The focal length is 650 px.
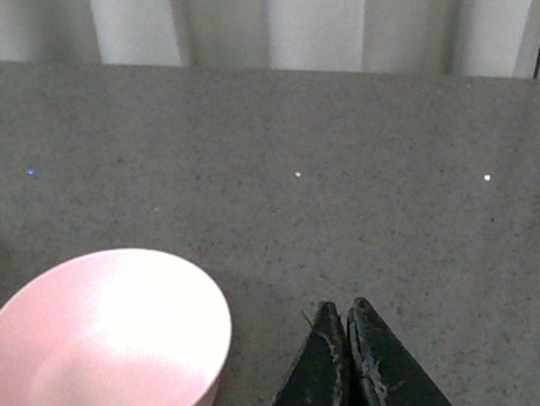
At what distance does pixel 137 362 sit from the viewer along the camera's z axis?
1.187 ft

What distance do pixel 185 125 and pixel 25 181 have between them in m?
0.14

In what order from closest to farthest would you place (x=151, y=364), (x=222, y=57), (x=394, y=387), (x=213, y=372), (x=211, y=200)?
(x=394, y=387), (x=213, y=372), (x=151, y=364), (x=211, y=200), (x=222, y=57)

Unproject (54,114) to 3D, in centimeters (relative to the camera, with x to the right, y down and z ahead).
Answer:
(-19.6, -8.1, 58.9)

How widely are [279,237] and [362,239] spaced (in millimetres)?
56

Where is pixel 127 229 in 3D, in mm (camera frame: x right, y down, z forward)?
(-99, 18, 455)

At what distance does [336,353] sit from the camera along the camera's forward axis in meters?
0.09

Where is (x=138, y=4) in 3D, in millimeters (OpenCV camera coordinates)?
(-128, -194, 626)

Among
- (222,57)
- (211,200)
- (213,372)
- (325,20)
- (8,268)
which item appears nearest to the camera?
(213,372)

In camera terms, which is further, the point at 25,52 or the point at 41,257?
the point at 25,52

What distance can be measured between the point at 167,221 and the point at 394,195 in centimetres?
16.8

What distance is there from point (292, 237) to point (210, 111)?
19.6cm

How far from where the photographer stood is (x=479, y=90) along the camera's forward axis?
2.024ft

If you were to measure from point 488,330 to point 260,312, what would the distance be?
0.440ft

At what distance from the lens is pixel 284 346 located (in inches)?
14.53

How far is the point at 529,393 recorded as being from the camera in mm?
340

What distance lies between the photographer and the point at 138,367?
0.36 metres

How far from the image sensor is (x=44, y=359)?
14.10 inches

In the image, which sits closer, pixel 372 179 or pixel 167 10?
pixel 372 179

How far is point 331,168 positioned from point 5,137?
282mm

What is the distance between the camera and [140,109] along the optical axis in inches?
23.47

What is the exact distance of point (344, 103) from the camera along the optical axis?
60.0 centimetres

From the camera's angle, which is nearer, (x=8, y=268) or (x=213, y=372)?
(x=213, y=372)
